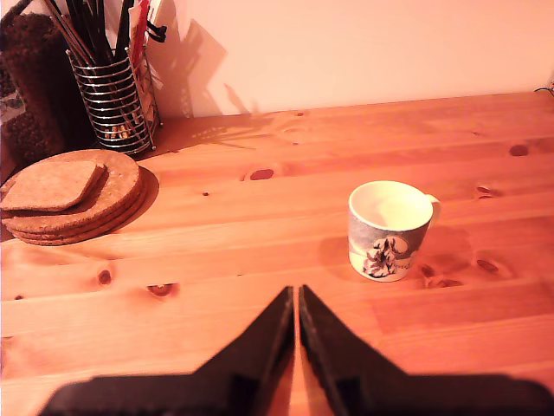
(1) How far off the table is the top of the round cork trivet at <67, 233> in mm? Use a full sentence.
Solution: Measured up from the table, the highest point of the round cork trivet at <67, 233> is at 23 millimeters.
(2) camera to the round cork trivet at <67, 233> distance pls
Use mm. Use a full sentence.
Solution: The z-distance from the camera to the round cork trivet at <67, 233> is 444 millimeters.
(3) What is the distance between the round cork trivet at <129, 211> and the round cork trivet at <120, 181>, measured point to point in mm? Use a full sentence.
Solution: Taking depth into account, the round cork trivet at <129, 211> and the round cork trivet at <120, 181> are 40 millimeters apart.
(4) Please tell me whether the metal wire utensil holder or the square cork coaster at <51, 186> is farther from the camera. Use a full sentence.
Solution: Between the metal wire utensil holder and the square cork coaster at <51, 186>, the object deeper in the scene is the metal wire utensil holder.
